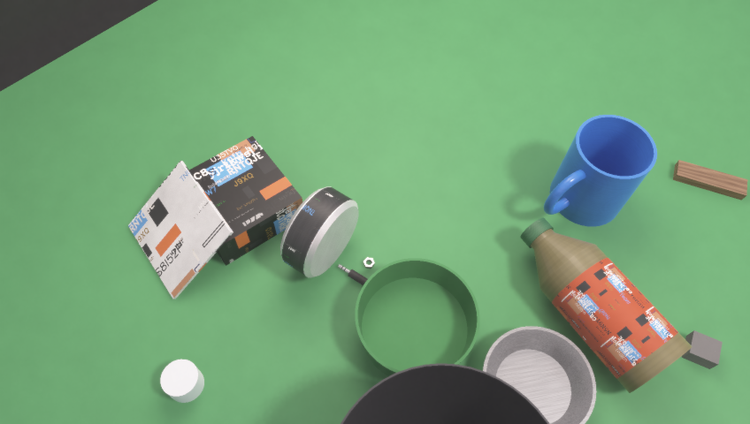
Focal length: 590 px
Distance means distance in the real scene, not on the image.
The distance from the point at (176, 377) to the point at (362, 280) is 18.9 cm.
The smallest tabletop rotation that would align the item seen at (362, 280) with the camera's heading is 58 deg.
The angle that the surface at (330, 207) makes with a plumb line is 77 deg.
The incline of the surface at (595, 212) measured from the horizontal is 90 deg.
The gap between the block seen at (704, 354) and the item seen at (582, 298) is 1.6 cm.
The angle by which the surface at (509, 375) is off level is 0 deg.
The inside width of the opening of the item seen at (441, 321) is 10.6 cm.
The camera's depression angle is 59 deg.
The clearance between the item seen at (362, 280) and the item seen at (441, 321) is 0.7 cm.
